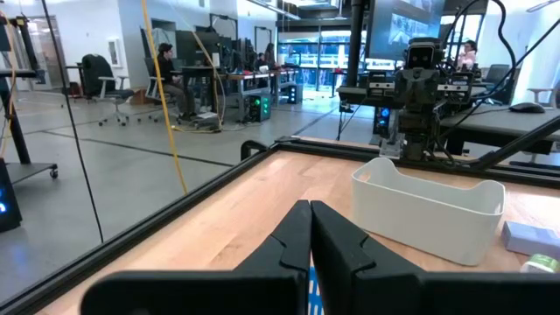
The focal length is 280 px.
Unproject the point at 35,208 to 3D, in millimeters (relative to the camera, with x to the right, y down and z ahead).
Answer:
(-1819, 357, 2065)

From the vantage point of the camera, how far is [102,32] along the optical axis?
15.554ft

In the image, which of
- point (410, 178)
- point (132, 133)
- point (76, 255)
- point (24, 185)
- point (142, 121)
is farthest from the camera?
point (142, 121)

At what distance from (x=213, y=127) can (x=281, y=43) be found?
1.943 metres

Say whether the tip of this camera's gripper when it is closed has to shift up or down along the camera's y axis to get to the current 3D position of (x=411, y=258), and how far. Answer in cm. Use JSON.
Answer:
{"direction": "down", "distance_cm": 11.7}

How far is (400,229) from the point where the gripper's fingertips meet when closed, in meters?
0.359

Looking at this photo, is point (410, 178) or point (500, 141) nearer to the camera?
point (410, 178)

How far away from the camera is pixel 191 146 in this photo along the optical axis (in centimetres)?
339.1

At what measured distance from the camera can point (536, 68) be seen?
3.457 metres

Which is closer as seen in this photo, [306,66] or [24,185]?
[24,185]

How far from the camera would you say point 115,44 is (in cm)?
476.7

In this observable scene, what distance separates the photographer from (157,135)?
3.928m

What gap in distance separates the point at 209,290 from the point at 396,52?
130.3 centimetres

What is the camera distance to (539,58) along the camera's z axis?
3.450 m

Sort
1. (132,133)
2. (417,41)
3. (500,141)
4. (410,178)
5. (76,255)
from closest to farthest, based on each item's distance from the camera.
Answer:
(410,178) < (417,41) < (500,141) < (76,255) < (132,133)

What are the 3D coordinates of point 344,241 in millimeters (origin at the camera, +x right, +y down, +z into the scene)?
(16, 21, 71)

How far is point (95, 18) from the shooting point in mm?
4685

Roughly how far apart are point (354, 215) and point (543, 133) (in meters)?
0.554

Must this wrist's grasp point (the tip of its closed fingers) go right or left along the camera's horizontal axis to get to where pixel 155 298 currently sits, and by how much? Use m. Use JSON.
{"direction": "left", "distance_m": 0.026}

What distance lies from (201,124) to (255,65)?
1.405m

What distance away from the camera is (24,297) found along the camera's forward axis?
297 millimetres

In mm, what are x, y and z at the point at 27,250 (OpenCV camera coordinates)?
(-1480, 526, 1629)

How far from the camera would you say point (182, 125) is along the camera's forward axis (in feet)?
13.606

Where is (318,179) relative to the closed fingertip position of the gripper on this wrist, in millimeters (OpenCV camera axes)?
(73, 25, 534)

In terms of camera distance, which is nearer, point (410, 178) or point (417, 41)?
point (410, 178)

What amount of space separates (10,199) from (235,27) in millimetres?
4037

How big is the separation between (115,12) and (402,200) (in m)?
5.707
